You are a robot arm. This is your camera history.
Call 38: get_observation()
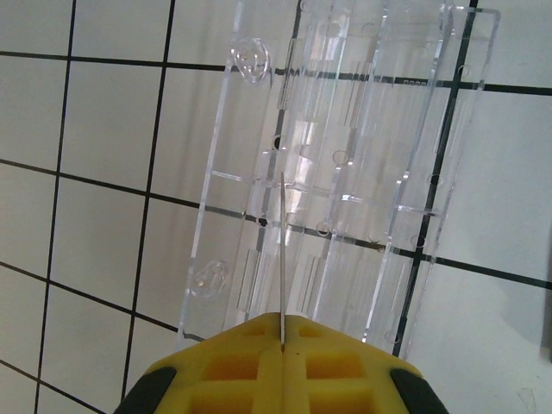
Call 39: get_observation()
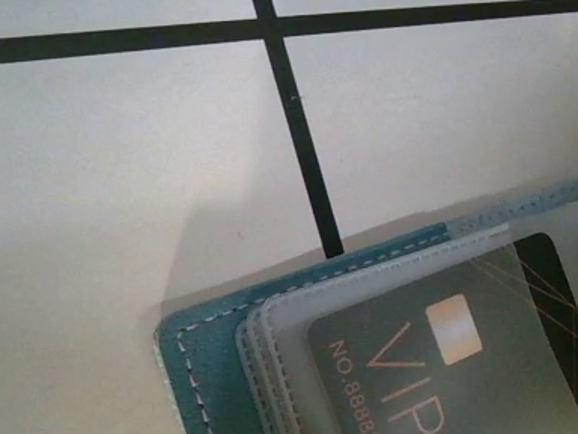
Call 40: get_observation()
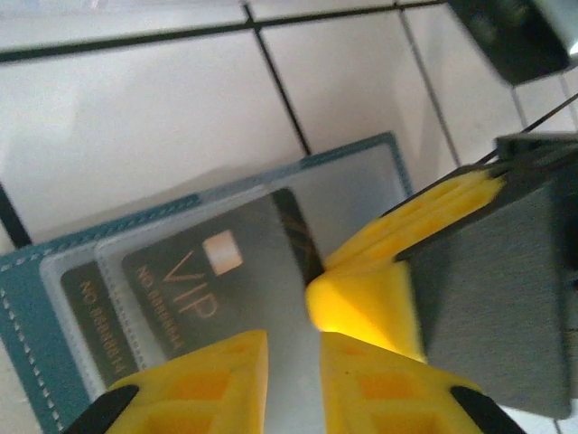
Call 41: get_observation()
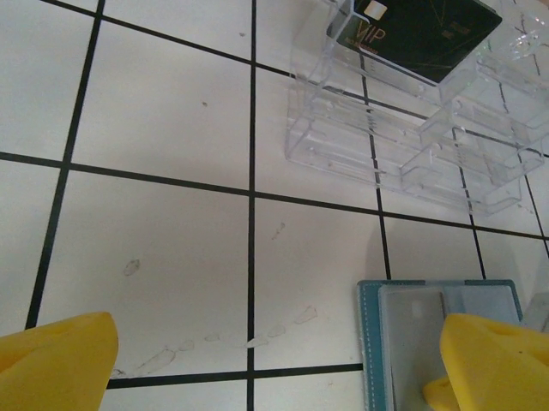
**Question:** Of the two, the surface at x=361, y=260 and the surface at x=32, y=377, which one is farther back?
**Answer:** The surface at x=361, y=260 is the farther one.

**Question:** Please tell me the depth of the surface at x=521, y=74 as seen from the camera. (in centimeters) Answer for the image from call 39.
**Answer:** I'd estimate 13.5 cm.

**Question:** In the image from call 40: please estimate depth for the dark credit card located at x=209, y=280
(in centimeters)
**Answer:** 10.9 cm from the camera.

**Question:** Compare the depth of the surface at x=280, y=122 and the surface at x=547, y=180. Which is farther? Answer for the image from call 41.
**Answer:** The surface at x=547, y=180 is further away.

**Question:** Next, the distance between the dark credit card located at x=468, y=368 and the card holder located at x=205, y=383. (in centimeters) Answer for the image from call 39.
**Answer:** 4.7 cm or so.

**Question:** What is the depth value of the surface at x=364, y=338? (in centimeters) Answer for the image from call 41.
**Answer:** Maybe 20.3 cm.

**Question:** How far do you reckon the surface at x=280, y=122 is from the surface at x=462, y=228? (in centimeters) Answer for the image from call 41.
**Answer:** Around 17.5 cm, point to point.

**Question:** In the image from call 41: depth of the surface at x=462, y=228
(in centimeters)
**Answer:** The surface at x=462, y=228 sits about 27.8 cm away.

